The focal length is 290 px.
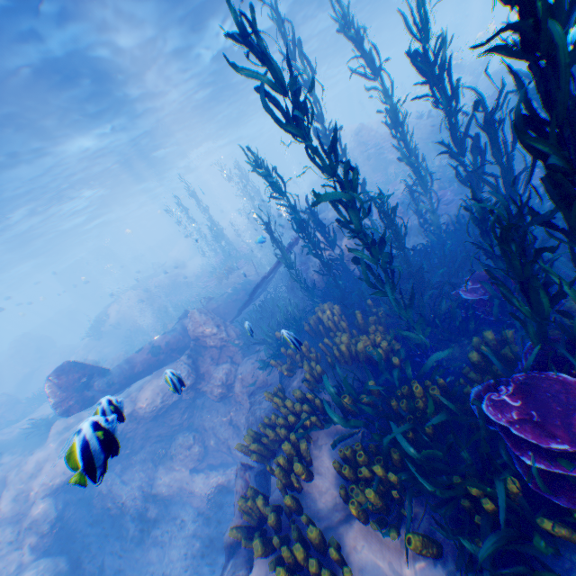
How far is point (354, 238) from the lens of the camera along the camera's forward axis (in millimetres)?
4895

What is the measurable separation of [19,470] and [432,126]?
26.5 meters

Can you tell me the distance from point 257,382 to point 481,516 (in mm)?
7291

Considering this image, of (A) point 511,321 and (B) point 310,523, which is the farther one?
(A) point 511,321

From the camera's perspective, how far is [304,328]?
8.38 meters

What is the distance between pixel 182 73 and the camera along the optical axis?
56.7 ft

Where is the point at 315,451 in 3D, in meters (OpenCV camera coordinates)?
(0.50, 2.99, 5.28)

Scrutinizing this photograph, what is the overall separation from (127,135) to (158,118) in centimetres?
259

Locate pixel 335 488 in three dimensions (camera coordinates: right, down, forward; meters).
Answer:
(0.76, 3.22, 4.62)

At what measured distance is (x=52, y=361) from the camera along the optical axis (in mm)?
28328

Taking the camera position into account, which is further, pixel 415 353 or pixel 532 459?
pixel 415 353

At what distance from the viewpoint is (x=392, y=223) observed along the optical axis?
656 cm

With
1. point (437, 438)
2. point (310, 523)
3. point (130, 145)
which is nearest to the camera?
point (310, 523)

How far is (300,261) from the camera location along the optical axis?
50.9 feet

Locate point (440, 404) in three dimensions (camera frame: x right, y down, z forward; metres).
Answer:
(2.41, 1.84, 4.55)

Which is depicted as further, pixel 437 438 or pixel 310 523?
pixel 437 438

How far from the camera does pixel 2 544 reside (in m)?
10.2

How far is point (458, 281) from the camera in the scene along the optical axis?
7.55m

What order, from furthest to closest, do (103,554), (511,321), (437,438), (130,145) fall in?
(130,145), (103,554), (511,321), (437,438)

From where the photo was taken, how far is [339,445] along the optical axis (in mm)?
5152

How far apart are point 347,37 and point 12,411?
3111 cm

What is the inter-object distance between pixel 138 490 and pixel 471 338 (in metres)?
14.4

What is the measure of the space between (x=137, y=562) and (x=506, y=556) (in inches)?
553
